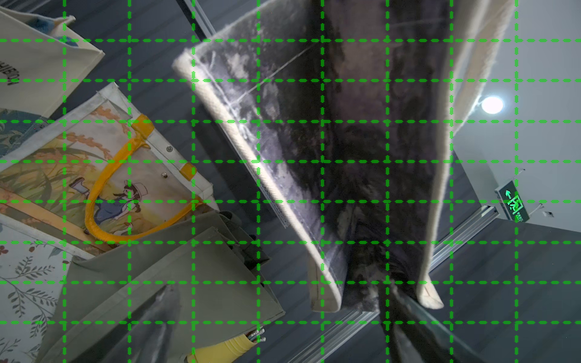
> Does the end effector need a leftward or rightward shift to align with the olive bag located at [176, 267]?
Left
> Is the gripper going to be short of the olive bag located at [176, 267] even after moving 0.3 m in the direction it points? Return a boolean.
False
